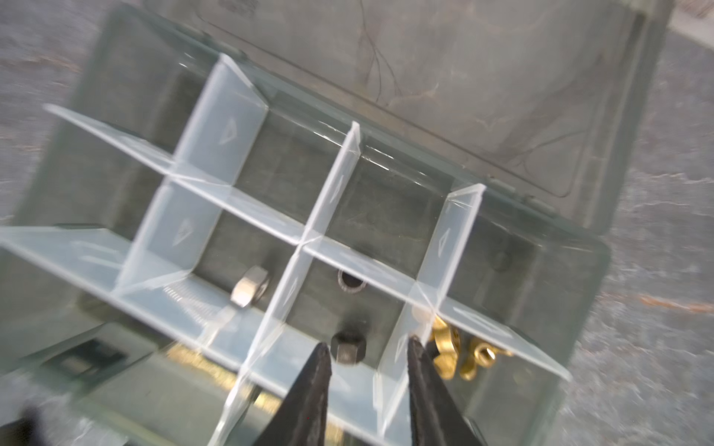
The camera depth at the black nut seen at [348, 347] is 156 mm.
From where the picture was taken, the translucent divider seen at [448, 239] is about 138 mm away.
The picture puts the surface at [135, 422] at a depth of 141 mm.
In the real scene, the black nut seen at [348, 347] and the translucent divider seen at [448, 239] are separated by 87 mm, point to point.
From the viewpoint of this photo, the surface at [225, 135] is 151 mm away.
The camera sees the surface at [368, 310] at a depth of 176 mm.
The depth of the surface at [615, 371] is 176 mm.
